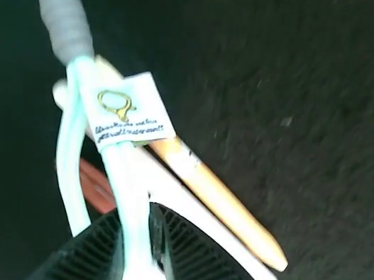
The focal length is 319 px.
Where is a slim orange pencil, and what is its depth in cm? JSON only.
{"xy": [216, 198], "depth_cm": 15.6}
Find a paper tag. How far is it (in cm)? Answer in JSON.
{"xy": [131, 116], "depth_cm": 12.4}
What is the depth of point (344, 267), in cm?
17.2
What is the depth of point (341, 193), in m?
0.16
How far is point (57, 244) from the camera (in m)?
0.17
